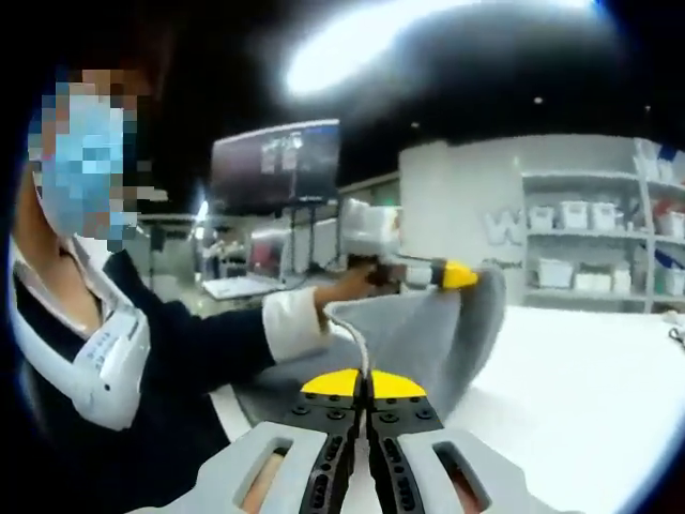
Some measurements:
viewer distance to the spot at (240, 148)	77.5 cm
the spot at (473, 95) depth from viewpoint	176.1 cm
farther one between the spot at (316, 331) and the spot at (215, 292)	the spot at (215, 292)
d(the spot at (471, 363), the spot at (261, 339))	30.1 cm
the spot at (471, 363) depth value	26.2 cm
